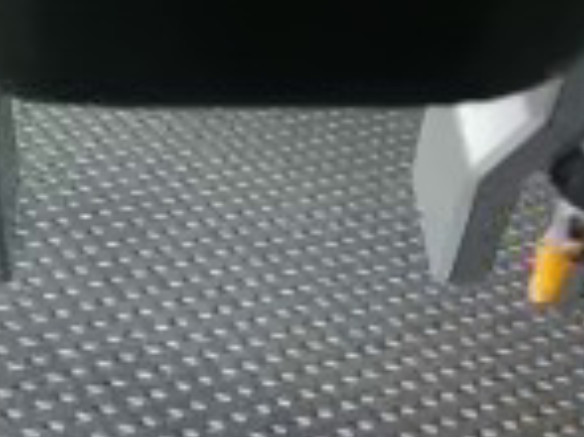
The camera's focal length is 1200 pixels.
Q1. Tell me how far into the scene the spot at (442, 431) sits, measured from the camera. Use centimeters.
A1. 60.9

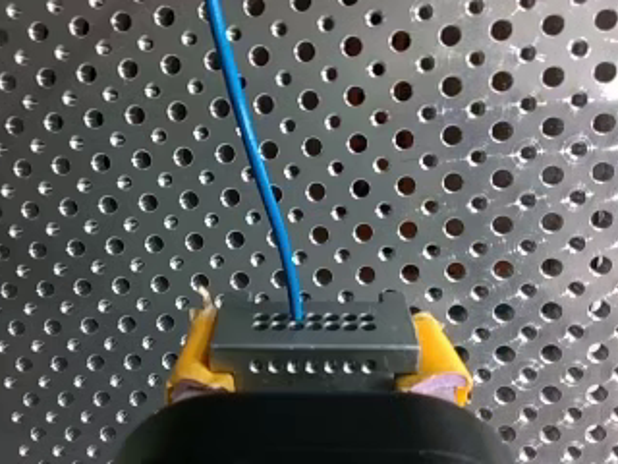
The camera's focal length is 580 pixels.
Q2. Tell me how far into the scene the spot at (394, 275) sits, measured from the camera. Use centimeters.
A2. 26.6

